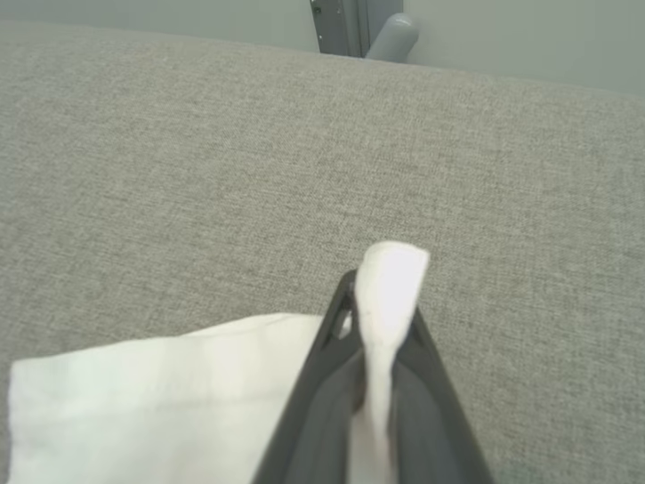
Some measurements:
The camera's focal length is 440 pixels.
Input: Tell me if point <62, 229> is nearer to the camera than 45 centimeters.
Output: yes
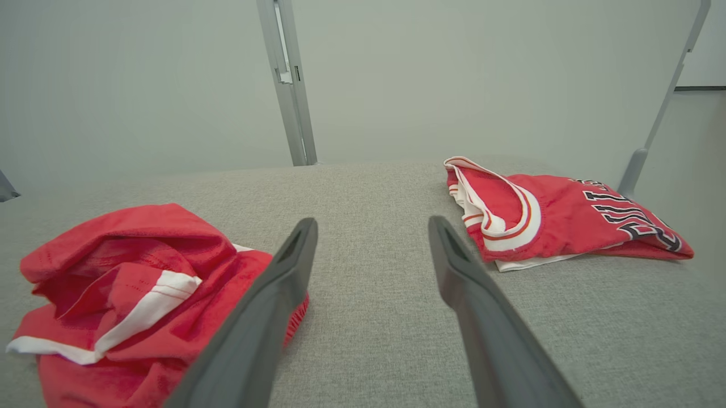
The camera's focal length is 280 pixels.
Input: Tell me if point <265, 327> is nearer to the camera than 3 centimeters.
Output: no
